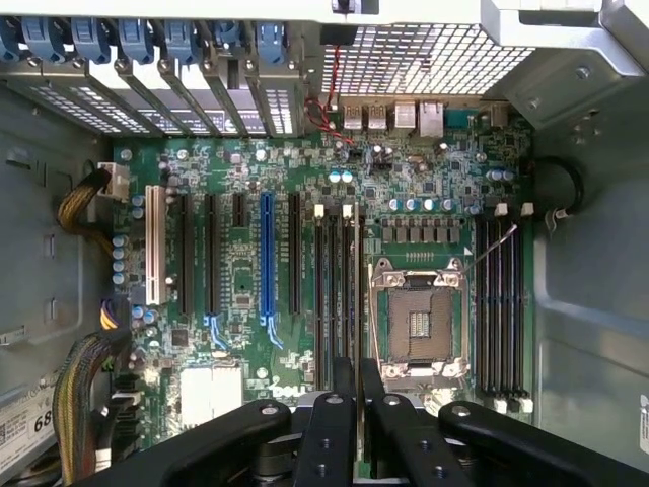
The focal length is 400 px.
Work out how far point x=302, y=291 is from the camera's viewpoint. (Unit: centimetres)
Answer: Roughly 30.4 centimetres.
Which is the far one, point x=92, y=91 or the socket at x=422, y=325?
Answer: The socket at x=422, y=325.
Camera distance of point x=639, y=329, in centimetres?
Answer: Roughly 21.4 centimetres.
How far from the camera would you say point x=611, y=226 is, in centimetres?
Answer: Roughly 23.5 centimetres.
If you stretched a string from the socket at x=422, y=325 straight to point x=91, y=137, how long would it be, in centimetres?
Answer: Roughly 27.9 centimetres.
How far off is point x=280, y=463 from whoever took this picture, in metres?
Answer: Roughly 0.096 metres.
